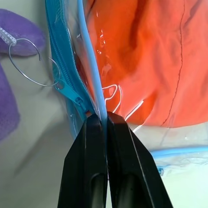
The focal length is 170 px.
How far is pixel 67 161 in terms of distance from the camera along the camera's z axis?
63 millimetres

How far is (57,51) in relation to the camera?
10.1 cm

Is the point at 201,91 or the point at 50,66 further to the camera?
the point at 201,91

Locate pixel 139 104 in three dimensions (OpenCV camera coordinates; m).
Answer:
(0.025, 0.000, 0.123)

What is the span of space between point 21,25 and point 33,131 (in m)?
0.07

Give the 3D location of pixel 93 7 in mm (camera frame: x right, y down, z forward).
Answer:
(-7, -69, 120)

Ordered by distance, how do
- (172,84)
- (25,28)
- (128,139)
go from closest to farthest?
(128,139) → (25,28) → (172,84)

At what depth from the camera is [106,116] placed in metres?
0.08

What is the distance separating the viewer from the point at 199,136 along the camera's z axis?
0.17 metres

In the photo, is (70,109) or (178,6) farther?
(178,6)

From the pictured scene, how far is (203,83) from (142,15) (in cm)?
8.6

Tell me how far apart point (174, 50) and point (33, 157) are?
140 mm

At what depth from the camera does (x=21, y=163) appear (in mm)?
103

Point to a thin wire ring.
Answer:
(27,60)

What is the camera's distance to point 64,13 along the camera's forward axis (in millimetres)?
103

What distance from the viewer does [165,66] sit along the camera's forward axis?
140 mm

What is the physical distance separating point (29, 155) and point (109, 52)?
86mm

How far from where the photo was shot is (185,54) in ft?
0.51
